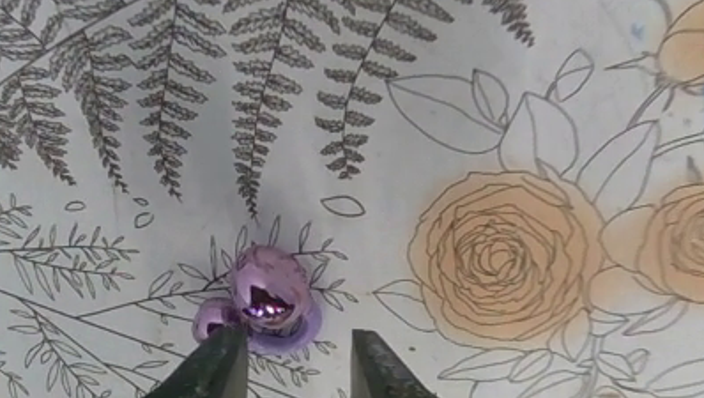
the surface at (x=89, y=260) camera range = 0.176 m
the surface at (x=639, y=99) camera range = 0.152 m
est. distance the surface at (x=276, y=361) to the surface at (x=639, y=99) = 0.096 m
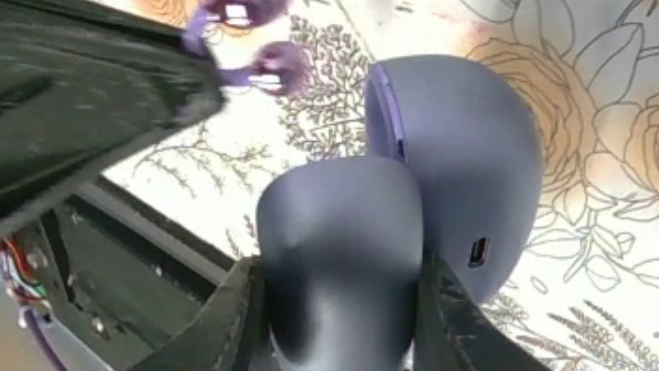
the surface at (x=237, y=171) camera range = 0.293 m
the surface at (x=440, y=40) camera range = 0.195 m
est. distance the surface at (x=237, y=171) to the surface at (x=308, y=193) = 0.173 m
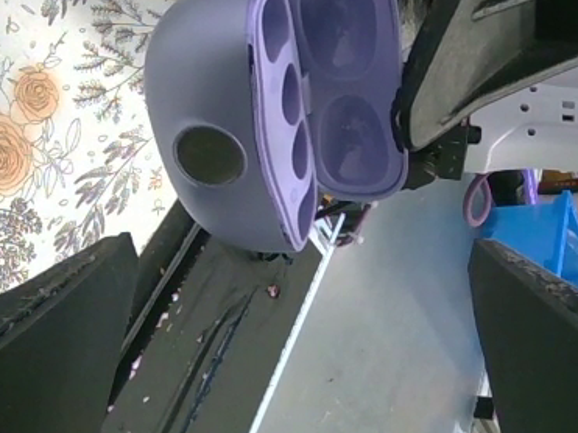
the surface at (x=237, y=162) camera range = 0.137 m
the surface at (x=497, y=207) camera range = 0.925 m
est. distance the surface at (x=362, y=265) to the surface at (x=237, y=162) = 0.514 m
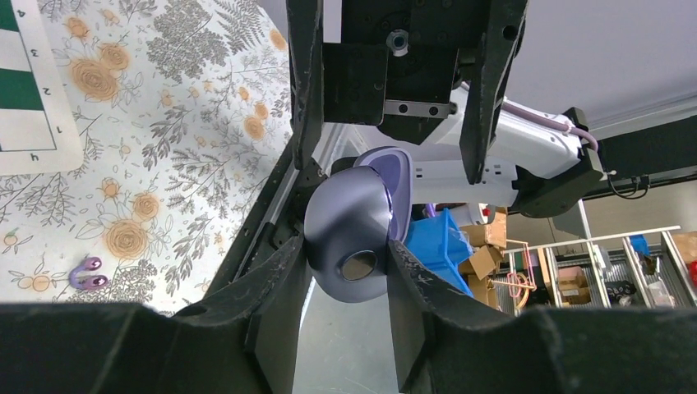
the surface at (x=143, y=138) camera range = 0.396 m
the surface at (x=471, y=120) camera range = 0.179 m
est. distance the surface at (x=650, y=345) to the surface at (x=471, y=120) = 0.160 m
